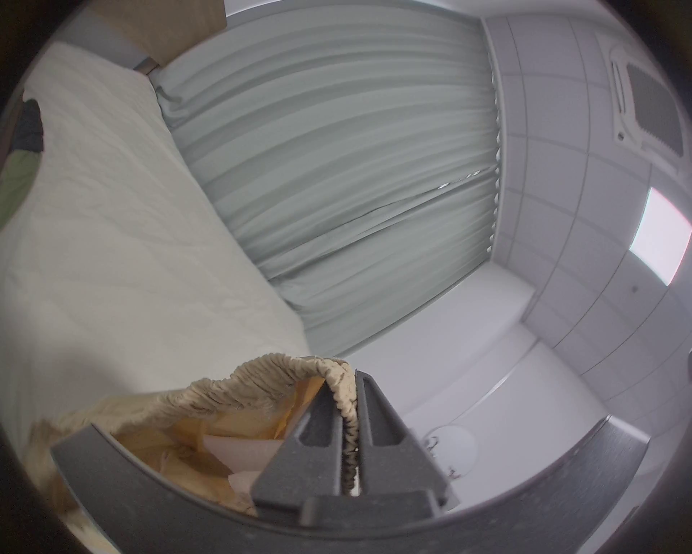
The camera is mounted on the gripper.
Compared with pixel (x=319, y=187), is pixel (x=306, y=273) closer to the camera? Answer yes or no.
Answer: No
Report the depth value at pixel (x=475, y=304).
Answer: 198 cm
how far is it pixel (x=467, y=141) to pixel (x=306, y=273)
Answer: 178 cm
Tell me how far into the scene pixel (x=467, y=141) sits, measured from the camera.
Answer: 122 cm
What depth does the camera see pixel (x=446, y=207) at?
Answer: 148 cm
